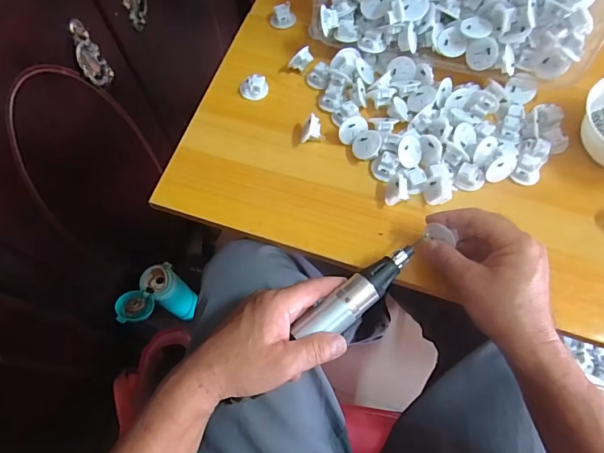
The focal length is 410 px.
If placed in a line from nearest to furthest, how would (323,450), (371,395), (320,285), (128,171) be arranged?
(320,285)
(323,450)
(128,171)
(371,395)

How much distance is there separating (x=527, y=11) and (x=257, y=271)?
0.38 metres

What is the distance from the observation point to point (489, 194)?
17.30 inches

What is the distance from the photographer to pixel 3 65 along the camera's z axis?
0.38 m

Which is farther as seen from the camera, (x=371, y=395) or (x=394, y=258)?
(x=371, y=395)

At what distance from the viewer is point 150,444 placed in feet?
0.94

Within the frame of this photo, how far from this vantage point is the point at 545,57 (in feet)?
1.51

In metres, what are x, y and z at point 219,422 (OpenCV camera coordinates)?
(-0.076, 0.180, 0.370)

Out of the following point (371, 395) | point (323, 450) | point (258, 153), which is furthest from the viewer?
point (371, 395)

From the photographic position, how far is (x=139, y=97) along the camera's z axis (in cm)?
59.6

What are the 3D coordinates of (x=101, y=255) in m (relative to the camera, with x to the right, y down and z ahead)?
(-0.308, 0.045, 0.627)

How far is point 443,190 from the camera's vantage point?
426 mm

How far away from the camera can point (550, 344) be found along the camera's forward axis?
1.027 feet

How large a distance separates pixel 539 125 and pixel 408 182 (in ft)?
0.55

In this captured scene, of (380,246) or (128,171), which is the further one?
(128,171)

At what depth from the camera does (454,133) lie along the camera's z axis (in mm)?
447

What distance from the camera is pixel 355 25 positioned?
489mm

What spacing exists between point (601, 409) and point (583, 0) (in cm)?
39.1

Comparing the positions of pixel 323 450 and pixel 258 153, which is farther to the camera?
pixel 258 153

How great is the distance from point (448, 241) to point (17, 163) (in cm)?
44.4

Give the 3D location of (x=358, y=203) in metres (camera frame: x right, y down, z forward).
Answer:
(0.059, -0.024, 0.443)

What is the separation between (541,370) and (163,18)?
2.057 ft

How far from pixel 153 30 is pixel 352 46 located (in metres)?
0.29
